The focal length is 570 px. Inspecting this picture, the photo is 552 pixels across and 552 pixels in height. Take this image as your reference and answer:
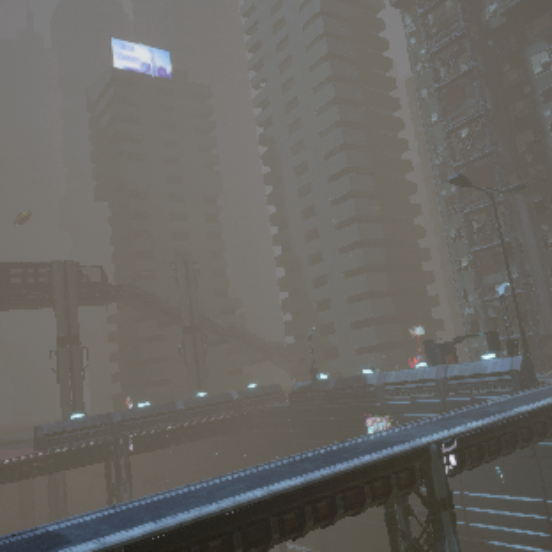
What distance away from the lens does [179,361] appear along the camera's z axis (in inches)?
3197

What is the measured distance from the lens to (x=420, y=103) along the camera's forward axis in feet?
187

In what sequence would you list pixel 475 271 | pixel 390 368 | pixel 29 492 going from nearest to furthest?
pixel 475 271 → pixel 390 368 → pixel 29 492

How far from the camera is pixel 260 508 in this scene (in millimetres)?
17561

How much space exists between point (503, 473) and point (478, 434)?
13.4 metres

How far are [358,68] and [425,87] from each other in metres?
17.1

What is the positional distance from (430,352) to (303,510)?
26282mm

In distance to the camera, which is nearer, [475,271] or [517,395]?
[517,395]

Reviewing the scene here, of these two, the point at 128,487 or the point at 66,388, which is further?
the point at 66,388

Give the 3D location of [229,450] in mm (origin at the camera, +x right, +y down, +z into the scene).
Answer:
(-4657, 18378, 61975)

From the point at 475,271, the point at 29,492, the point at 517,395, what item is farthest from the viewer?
the point at 29,492

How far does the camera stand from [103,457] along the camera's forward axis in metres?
49.7

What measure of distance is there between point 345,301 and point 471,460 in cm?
4299

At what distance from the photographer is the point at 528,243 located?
46.4 m

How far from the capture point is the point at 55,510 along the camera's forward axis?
65804mm

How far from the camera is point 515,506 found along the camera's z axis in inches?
1344

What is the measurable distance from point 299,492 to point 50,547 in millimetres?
7261

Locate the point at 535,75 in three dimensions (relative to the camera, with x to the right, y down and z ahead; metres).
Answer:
(22.58, -17.44, 46.63)

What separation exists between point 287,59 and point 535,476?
60.8 metres

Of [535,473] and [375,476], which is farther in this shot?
[535,473]

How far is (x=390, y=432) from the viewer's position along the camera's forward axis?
25.5 metres

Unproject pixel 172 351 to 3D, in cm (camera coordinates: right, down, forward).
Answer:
(-1400, 1023, 8088)

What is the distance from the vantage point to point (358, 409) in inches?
1779
